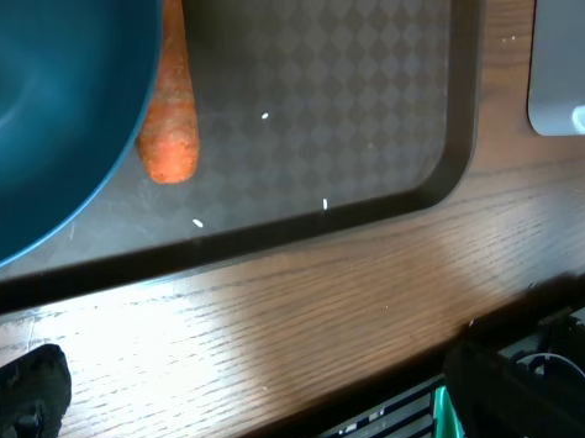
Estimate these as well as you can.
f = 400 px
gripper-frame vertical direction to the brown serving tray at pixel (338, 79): Up
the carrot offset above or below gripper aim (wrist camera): Up: 3.0 centimetres
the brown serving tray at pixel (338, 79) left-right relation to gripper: Right
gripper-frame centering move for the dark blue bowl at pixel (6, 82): Left: 10.7 centimetres and up: 5.2 centimetres
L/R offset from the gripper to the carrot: Left: 3.8 centimetres
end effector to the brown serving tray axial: 17.9 centimetres
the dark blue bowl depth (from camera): 17.1 centimetres
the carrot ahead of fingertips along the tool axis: 10.4 centimetres
